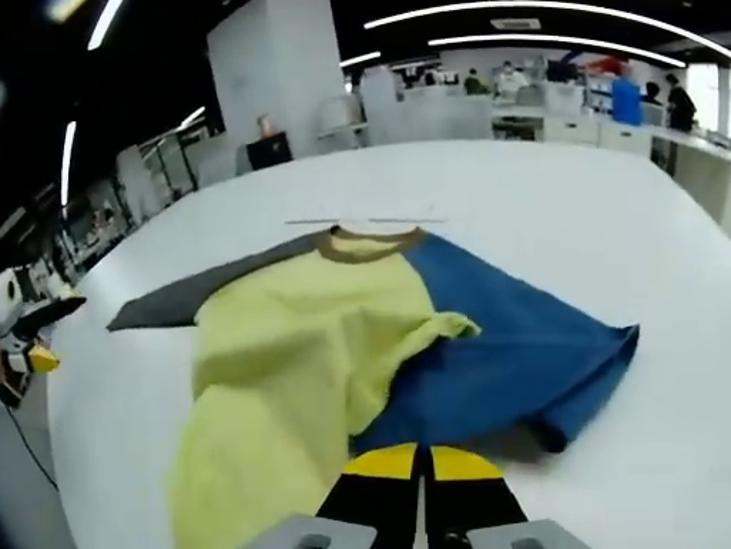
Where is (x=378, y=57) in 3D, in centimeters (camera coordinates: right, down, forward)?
(4.7, -404.8, 460.7)

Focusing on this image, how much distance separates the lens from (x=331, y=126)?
2.57 meters

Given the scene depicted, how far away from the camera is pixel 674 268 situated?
0.19 metres

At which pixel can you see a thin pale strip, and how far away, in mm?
[371, 220], 423 mm

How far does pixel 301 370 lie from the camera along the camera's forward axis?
16.5 centimetres

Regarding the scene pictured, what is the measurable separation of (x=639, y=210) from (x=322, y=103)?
327.0cm

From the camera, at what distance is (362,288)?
0.885 feet

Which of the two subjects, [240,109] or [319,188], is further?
[240,109]

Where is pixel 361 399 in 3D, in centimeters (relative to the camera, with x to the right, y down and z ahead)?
(-0.4, 6.6, 15.2)

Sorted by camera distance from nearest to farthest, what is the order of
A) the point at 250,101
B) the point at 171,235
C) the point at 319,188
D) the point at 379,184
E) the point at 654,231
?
the point at 654,231, the point at 379,184, the point at 319,188, the point at 171,235, the point at 250,101

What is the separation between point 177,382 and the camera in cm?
24.0

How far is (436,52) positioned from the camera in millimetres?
4436

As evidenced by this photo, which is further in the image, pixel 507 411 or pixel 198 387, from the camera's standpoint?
pixel 198 387

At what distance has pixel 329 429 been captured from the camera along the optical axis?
14.2 cm

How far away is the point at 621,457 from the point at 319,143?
3147 millimetres

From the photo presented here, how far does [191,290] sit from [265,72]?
9.905 ft

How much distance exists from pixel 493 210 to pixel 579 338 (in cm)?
24.5

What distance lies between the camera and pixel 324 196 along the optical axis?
580 mm
